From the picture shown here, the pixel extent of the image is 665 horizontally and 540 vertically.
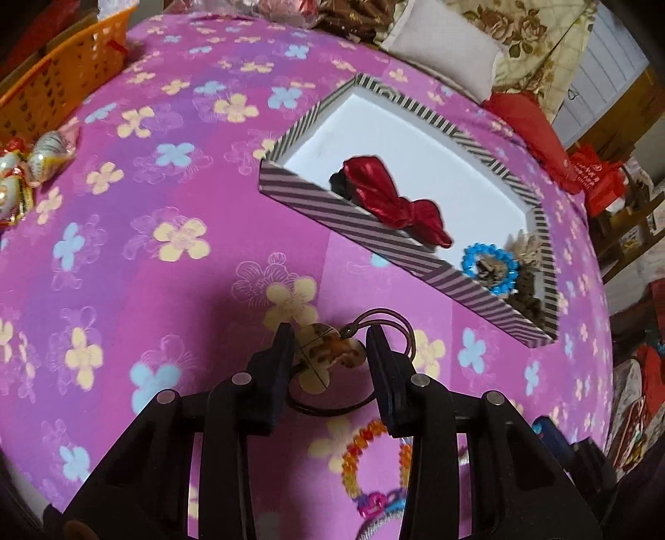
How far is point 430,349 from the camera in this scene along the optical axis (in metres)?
0.181

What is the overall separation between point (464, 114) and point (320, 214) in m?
0.402

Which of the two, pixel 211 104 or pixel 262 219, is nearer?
pixel 262 219

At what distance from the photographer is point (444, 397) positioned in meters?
0.066

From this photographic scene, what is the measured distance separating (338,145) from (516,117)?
2.382 ft

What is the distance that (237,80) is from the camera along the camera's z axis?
0.245 meters

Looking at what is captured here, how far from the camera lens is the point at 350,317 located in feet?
0.567

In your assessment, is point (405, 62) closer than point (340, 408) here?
No

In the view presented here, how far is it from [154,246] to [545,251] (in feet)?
1.398

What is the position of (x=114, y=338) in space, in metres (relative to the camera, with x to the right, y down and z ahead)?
(-0.139, 0.043, 0.119)

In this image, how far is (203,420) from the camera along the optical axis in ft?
0.206

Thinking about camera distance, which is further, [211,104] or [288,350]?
[211,104]

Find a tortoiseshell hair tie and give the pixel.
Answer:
[328,353]

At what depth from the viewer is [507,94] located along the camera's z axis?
0.569 metres

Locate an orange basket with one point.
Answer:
(54, 92)

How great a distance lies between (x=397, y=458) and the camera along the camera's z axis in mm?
141

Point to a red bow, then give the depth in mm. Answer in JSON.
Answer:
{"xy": [387, 195], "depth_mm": 181}

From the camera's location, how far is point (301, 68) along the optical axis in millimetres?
293

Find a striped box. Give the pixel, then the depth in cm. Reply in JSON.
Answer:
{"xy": [333, 216], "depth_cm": 17.9}

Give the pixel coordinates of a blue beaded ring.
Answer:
[491,266]

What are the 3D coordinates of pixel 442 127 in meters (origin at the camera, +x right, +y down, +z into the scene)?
(0.151, -0.193, 0.277)

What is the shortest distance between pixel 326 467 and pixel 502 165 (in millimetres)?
397
